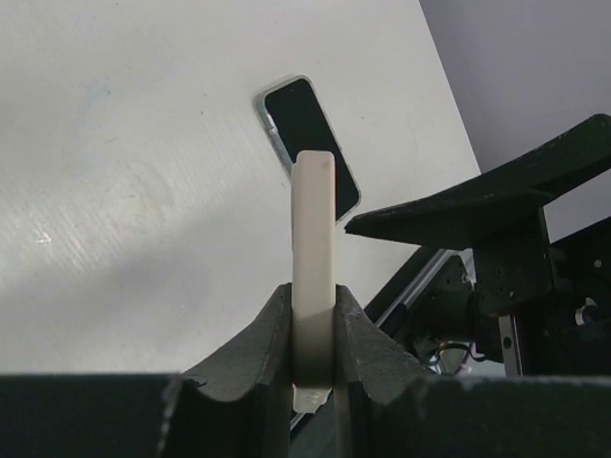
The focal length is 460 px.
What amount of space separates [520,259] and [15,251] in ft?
0.994

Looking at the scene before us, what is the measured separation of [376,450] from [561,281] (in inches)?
7.39

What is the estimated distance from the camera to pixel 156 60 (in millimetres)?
375

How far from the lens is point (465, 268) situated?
0.654 metres

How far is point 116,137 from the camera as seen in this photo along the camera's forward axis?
346 mm

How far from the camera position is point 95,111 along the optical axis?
33.9cm

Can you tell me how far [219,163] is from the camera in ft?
1.324

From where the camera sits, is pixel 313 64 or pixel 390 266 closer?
pixel 313 64

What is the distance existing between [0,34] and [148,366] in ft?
0.815

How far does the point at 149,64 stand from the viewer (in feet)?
1.214

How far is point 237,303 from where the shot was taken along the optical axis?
1.315 ft

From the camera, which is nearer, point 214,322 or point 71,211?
point 71,211

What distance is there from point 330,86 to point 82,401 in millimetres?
506

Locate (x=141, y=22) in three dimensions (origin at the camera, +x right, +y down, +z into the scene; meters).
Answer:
(-0.131, -0.165, 0.369)

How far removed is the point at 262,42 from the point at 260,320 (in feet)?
1.309

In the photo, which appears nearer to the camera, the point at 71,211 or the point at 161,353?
the point at 71,211

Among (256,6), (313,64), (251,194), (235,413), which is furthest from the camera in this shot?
(313,64)

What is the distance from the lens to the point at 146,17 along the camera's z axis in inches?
14.65

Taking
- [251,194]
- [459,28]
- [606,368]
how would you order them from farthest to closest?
[459,28]
[251,194]
[606,368]

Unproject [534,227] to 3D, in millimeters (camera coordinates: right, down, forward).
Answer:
(112, -1, 217)

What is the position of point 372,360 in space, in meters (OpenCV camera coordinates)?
(0.012, 0.025, 0.084)

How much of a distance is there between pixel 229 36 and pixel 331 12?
0.156 m

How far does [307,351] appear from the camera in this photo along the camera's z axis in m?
0.122
